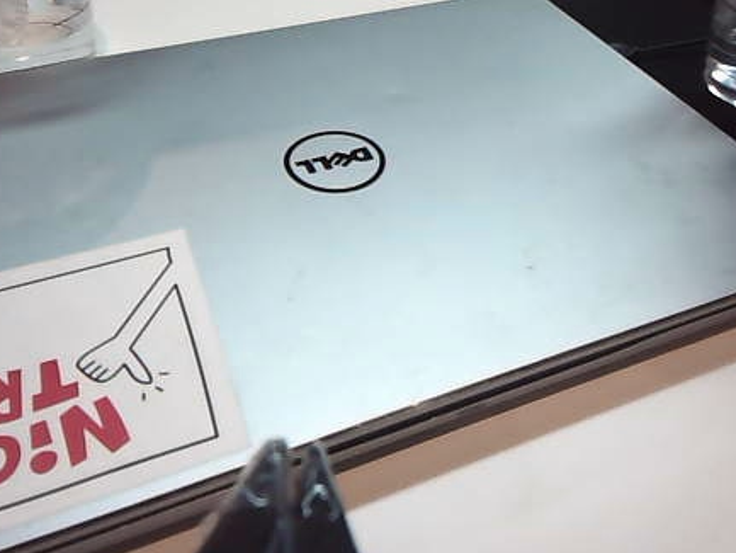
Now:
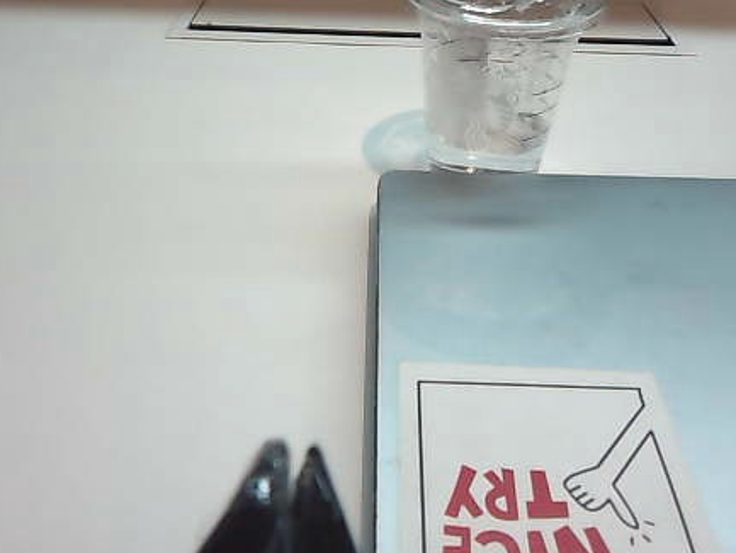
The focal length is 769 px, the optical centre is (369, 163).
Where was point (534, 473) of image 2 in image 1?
[44, 365]
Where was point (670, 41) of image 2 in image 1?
out of view
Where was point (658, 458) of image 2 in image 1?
[180, 308]
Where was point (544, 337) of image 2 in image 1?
[73, 225]
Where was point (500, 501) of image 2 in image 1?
[3, 404]
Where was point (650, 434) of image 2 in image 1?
[174, 288]
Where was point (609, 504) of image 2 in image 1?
[124, 369]
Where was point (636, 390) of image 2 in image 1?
[165, 250]
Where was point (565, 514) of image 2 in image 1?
[74, 394]
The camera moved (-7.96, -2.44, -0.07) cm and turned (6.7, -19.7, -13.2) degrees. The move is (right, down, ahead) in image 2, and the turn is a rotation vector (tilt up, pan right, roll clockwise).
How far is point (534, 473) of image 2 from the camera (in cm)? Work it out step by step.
In image 1: (44, 365)
Lens distortion: small
Corrected for the turn = (44, 365) rotated by (-6.7, 19.7, 13.2) degrees = (274, 395)
Shift in x = 274 − 534 = -260 px
Pixels from centre = 274 − 369 = -95 px
Depth = (focal length × move right − pixels from centre × move ahead) ÷ shift = (769 × (-7.96) − (-95) × (-0.07)) ÷ (-260) = (-6121.24 − 6.65) ÷ (-260) = -6127.89 ÷ (-260) = 23.6 cm
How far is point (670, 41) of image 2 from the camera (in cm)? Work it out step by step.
In image 1: out of view, so can't triangulate
Depth by eye ≈ 59.3 cm
